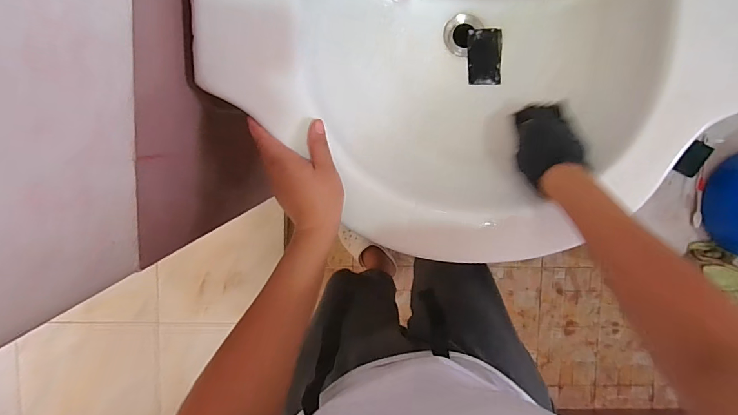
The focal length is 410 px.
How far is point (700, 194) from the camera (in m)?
0.785
